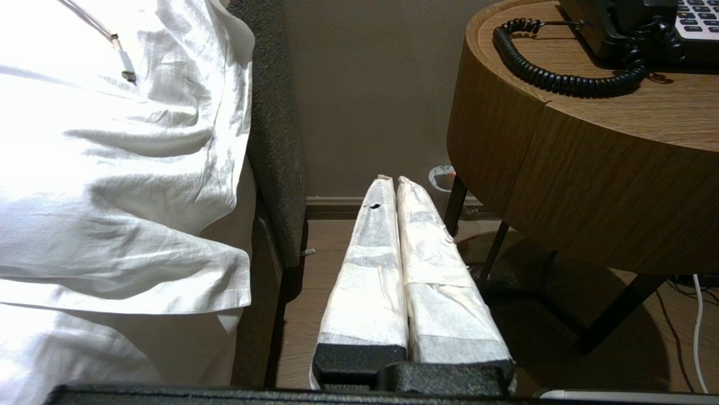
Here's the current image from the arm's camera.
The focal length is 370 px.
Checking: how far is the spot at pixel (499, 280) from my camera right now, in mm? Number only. 869
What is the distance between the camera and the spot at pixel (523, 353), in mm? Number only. 764
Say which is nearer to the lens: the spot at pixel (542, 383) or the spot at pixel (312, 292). spot at pixel (542, 383)
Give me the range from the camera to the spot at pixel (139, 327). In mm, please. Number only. 265
